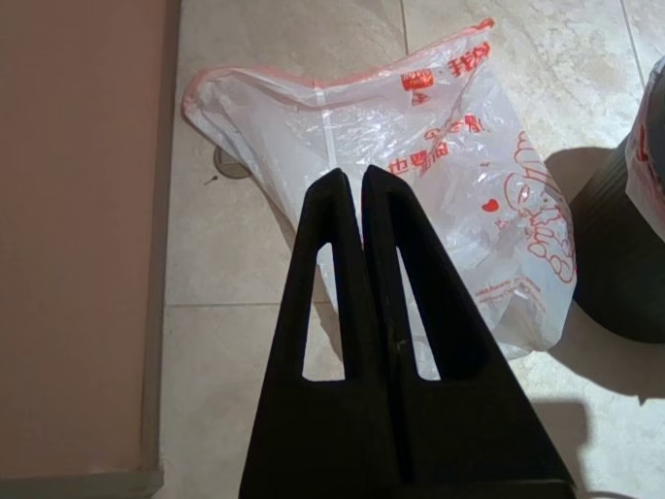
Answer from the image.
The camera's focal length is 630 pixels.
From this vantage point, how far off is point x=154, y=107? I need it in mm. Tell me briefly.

Looking through the camera, point x=154, y=107 is about 674 millimeters away.

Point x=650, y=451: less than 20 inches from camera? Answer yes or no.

No.

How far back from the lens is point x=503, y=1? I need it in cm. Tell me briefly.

In camera coordinates, point x=503, y=1 has a depth of 89.3 centimeters.

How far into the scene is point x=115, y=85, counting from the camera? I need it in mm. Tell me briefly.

The depth of point x=115, y=85 is 526 millimeters.

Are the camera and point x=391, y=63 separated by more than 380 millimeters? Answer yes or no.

Yes.

